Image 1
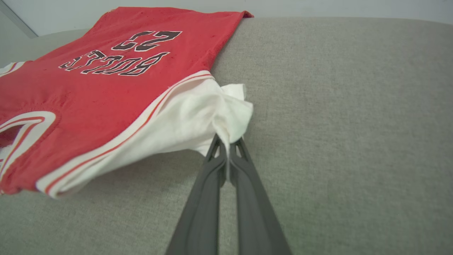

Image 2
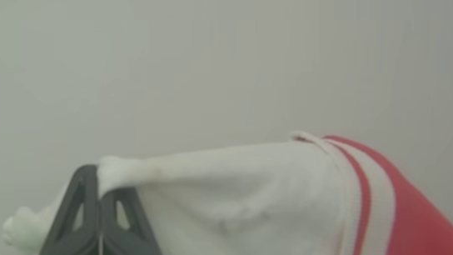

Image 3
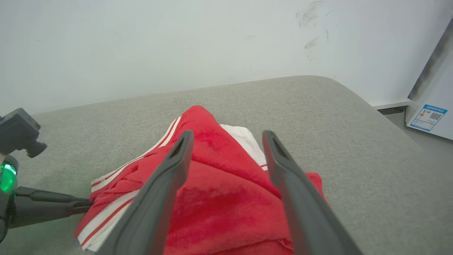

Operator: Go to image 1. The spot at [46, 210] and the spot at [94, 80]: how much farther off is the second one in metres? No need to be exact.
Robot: Approx. 0.07 m
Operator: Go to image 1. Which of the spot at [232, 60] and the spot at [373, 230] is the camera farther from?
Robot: The spot at [232, 60]
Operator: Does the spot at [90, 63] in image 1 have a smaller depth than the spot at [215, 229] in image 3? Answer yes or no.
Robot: No
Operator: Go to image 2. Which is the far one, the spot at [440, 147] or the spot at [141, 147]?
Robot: The spot at [440, 147]
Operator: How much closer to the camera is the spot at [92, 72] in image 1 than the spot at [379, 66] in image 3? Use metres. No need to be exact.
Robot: 0.39 m
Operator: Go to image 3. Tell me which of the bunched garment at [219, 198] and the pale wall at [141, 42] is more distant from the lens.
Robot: The pale wall
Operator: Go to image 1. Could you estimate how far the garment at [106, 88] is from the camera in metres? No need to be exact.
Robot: Approx. 0.21 m
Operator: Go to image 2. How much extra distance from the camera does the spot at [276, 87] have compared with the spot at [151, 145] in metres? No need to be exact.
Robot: Approx. 0.06 m
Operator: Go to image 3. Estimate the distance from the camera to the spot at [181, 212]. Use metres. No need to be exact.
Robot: Approx. 0.15 m
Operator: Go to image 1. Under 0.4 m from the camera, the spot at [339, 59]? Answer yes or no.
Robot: Yes
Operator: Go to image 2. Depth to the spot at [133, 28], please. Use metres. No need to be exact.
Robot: Approx. 0.33 m
